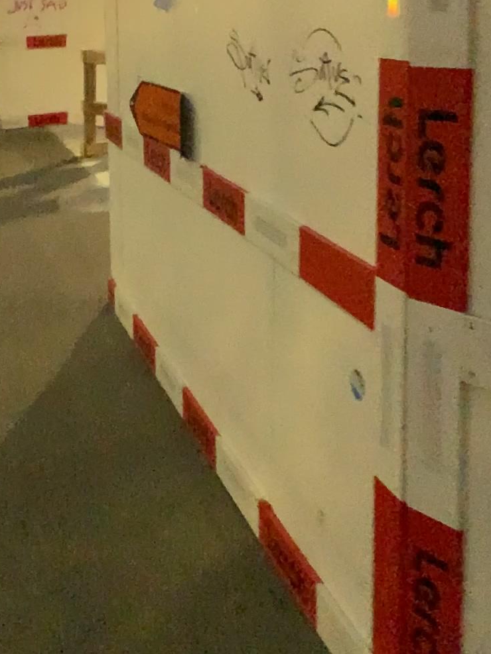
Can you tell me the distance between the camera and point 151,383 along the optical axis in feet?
15.8

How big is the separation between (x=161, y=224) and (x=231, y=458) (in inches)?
46.1

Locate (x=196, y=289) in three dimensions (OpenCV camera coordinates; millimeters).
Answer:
(-190, -144, 4149)

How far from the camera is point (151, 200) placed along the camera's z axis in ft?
15.3

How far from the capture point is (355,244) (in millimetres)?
2676

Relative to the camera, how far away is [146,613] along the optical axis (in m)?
3.22

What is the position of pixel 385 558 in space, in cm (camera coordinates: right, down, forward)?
(32, 53, 260)

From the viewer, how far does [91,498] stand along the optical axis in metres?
3.86

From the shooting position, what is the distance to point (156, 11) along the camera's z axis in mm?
4296

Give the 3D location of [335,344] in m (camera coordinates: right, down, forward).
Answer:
(0.23, 0.04, 2.84)

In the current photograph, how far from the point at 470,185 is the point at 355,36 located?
1.80ft

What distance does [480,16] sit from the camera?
2.07 metres

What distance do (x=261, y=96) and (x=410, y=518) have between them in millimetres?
1361

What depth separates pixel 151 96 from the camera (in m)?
4.52

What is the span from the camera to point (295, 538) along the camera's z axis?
324 cm
